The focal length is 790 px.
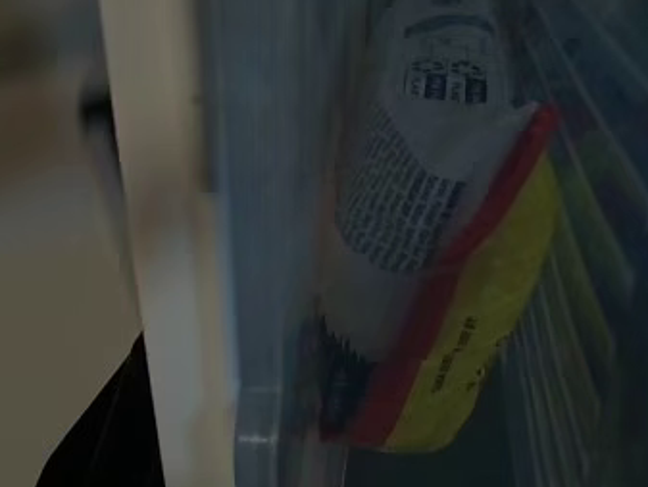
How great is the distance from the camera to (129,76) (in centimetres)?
5.9

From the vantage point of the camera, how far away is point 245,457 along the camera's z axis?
6.7 cm

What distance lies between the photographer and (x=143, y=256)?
61 millimetres

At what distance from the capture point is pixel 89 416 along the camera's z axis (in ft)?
0.258

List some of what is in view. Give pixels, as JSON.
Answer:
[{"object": "clear plastic box", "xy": [522, 149]}]

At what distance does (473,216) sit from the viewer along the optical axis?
9.2 cm
